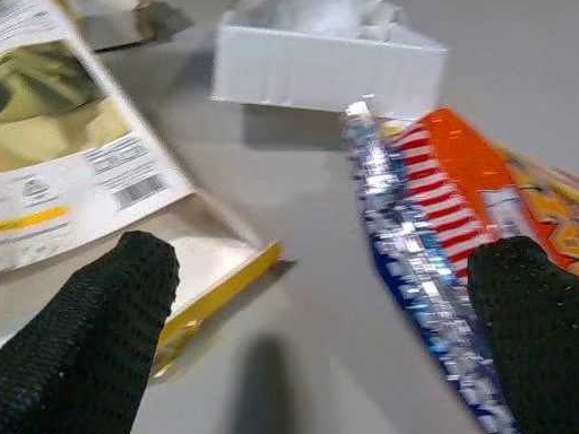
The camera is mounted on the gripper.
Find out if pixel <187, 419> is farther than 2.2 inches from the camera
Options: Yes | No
Yes

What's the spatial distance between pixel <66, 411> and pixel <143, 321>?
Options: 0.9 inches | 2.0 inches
0.9 inches

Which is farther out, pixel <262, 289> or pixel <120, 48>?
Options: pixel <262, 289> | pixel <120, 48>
pixel <120, 48>

